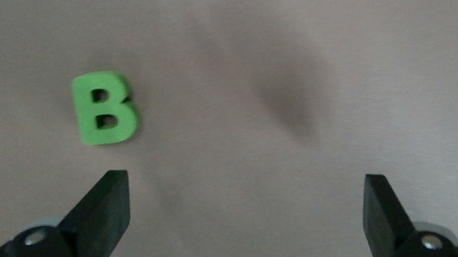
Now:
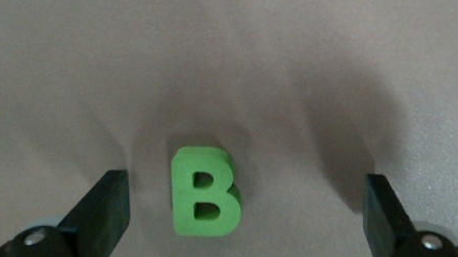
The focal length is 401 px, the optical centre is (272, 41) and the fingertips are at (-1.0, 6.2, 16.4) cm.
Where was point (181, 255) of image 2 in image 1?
[91, 163]
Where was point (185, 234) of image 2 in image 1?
[90, 144]
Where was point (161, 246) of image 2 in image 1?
[74, 158]
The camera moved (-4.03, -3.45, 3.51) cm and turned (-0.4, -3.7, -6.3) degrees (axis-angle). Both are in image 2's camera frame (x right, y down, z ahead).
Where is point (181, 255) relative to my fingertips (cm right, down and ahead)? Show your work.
In image 1: (91, 163)
Lens distortion: small
Corrected for the turn = (91, 163) rotated by (0.4, 3.7, 6.3) degrees = (110, 138)
Disparity in y = 138 − 255 = -117 px
Pixels from centre = 138 − 41 = 97 px
Depth = (focal length × move down − pixels from centre × move ahead) ÷ disparity = (401 × (-3.45) − 97 × 3.51) ÷ (-117) = (-1383.45 − 340.47) ÷ (-117) = -1723.92 ÷ (-117) = 14.7 cm
Right of the camera = (x − centre x) × depth ÷ focal length = (181 − 272) × 14.7 ÷ 401 = -3.3 cm
Down from the camera = (y − centre y) × depth ÷ focal length = (255 − 41) × 14.7 ÷ 401 = 7.8 cm
From the fingertips = (right, down, depth) − fingertips = (-3.3, 7.8, 14.7) − (-1.0, 6.2, 16.4) = (-2.3, 1.6, -1.7) cm
Between the fingers? maybe
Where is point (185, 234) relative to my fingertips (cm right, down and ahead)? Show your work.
In image 1: (90, 144)
Lens distortion: small
Corrected for the turn = (90, 144) rotated by (0.4, 3.7, 6.3) degrees = (111, 120)
Disparity in y = 120 − 234 = -114 px
Pixels from centre = 120 − 41 = 79 px
Depth = (focal length × move down − pixels from centre × move ahead) ÷ disparity = (401 × (-3.45) − 79 × 3.51) ÷ (-114) = (-1383.45 − 277.29) ÷ (-114) = -1660.74 ÷ (-114) = 14.6 cm
Right of the camera = (x − centre x) × depth ÷ focal length = (185 − 272) × 14.6 ÷ 401 = -3.2 cm
Down from the camera = (y − centre y) × depth ÷ focal length = (234 − 41) × 14.6 ÷ 401 = 7.0 cm
From the fingertips = (right, down, depth) − fingertips = (-3.2, 7.0, 14.6) − (-1.0, 6.2, 16.4) = (-2.2, 0.8, -1.8) cm
Between the fingers? maybe
